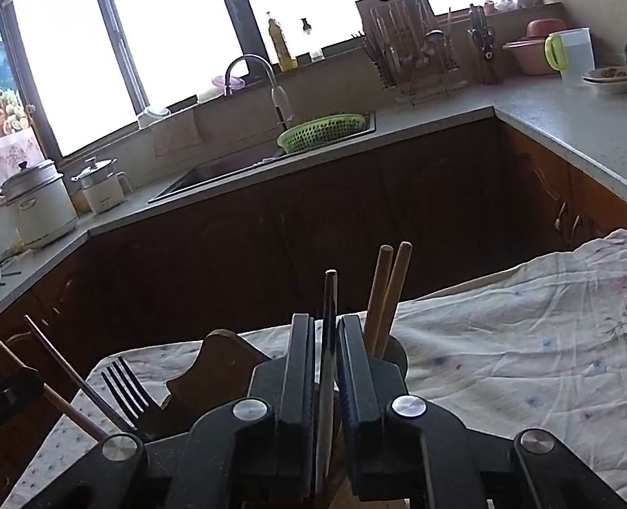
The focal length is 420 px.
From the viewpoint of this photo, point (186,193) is 1.2 metres away.
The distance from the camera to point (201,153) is 1.7 metres.
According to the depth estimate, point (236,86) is 1.6 metres from the camera.
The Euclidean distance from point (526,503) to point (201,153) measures 1.8 metres.
